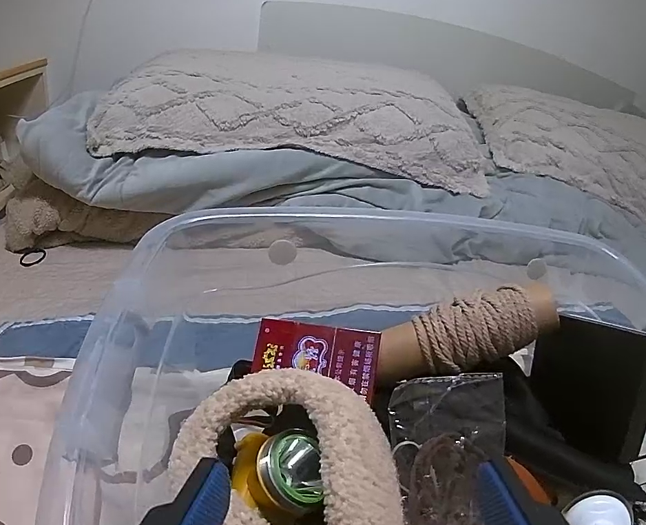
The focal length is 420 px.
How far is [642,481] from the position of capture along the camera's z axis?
0.309 meters

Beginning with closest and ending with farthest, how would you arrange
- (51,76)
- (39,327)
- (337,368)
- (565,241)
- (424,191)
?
(337,368)
(565,241)
(39,327)
(424,191)
(51,76)

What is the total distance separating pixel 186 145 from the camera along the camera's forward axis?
62.5 cm

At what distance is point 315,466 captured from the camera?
0.224m

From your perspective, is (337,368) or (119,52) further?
(119,52)

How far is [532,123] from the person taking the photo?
0.772 meters

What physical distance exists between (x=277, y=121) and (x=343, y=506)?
605 millimetres

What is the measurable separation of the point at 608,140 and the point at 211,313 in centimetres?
92.7

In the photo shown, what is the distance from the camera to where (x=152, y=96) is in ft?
2.085

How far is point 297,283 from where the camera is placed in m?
0.309

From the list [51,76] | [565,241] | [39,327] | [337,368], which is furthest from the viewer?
[51,76]

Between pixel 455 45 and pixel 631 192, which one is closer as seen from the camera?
pixel 631 192

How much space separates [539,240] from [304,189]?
15.89 inches

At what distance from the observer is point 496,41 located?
97.9 centimetres

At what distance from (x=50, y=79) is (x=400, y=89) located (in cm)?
88.8

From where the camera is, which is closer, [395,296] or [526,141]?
[395,296]

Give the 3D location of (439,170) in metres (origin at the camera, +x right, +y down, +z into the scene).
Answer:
(0.190, -0.160, 0.685)

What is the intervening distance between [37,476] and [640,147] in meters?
1.233

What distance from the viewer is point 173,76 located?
2.209ft

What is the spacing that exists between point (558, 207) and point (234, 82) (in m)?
0.621

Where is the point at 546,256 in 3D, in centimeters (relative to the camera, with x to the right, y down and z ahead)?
(18.4, -1.2, 31.8)

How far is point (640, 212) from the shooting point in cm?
75.0

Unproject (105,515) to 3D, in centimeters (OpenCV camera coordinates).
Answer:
(-8.7, 9.2, 12.6)
